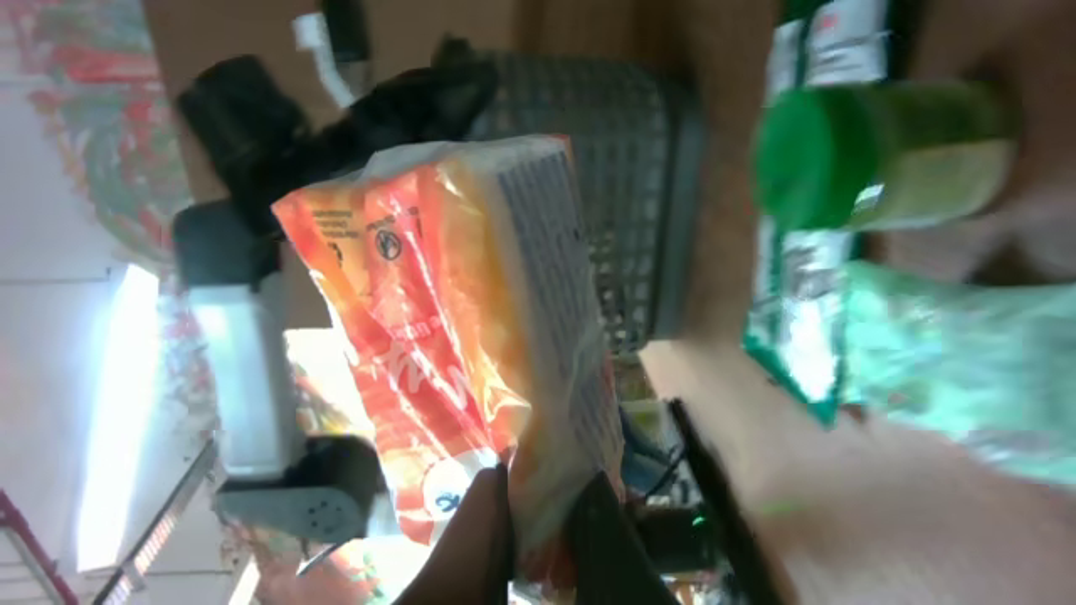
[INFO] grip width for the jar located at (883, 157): 6 cm
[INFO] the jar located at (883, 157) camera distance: 23 cm
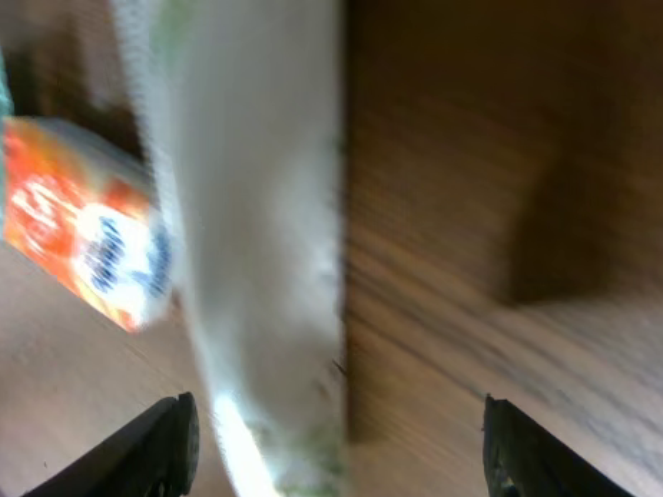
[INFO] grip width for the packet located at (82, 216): 5 cm
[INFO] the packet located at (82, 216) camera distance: 15 cm
